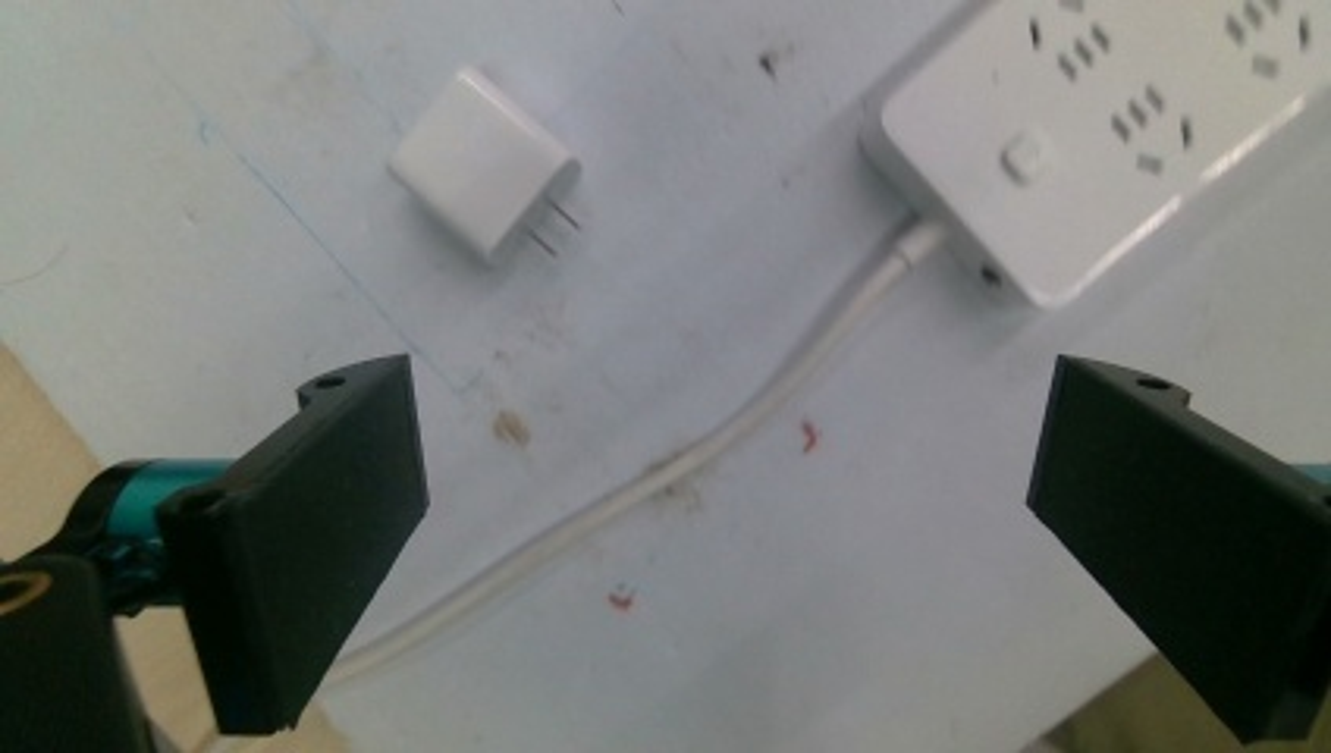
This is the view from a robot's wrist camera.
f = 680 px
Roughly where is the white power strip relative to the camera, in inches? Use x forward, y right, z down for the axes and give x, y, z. (8.2, 5.1, -3.3)
